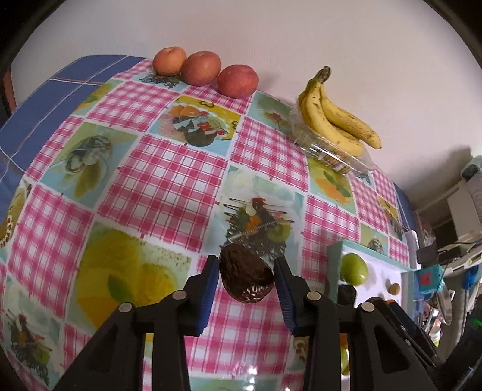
Counting pixel columns from the left edge, does the bananas come before the middle column? Return JSON.

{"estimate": "no"}

To push the green fruit @ (x=354, y=268) off the farther of the photo's left and right edges, which side of it do I poke, left or right? Return JSON.

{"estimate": "right"}

Would the bananas be on the left or right hand side of a person facing the camera head-on? Return JSON.

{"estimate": "left"}

Reading the photo as a north-up map, which of the green fruit @ (x=354, y=268) or the bananas would you reach first when walking in from its northern edge? Return JSON.

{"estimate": "the bananas"}

